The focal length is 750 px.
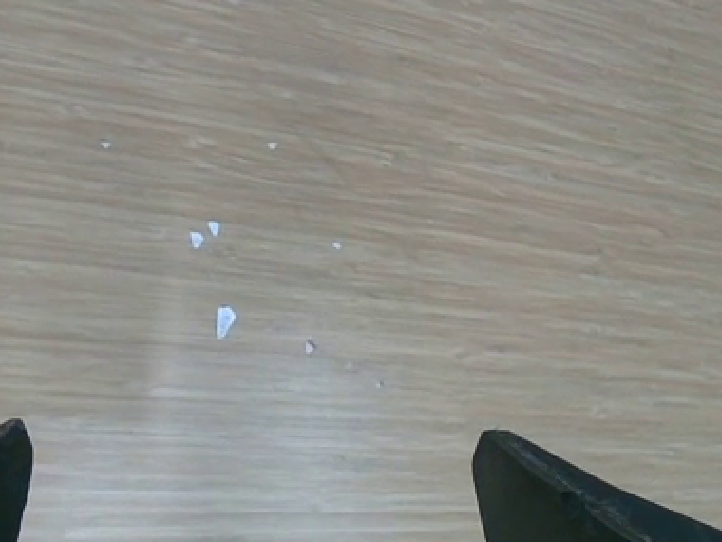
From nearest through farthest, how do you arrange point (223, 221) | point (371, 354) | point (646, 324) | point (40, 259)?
point (40, 259), point (223, 221), point (371, 354), point (646, 324)

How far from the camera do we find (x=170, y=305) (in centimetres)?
34.6

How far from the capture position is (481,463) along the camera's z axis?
146mm

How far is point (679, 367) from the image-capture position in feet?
1.614

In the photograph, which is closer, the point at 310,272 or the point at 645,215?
the point at 310,272

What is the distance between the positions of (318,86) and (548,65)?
146 mm

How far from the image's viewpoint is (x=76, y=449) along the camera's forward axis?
32.3cm

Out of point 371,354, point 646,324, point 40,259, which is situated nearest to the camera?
point 40,259

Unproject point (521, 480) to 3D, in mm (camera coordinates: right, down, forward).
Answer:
(26, 34, 123)

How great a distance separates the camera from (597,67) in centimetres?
47.0

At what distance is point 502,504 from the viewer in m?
0.132

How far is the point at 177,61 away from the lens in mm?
355

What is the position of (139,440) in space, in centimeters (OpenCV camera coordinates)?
(-10.4, 7.9, 33.6)

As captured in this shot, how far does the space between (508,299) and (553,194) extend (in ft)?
0.223

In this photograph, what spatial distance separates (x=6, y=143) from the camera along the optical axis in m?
0.317

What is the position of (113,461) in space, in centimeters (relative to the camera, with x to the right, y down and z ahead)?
(-11.5, 8.8, 33.0)

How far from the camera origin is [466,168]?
42.5 centimetres

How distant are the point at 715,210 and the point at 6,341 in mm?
434

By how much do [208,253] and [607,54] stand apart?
0.274 metres

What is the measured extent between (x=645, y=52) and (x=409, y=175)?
0.184 meters

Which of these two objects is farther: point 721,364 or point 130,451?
point 721,364

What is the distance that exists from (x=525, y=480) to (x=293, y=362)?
0.258m

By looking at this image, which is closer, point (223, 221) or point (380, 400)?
point (223, 221)
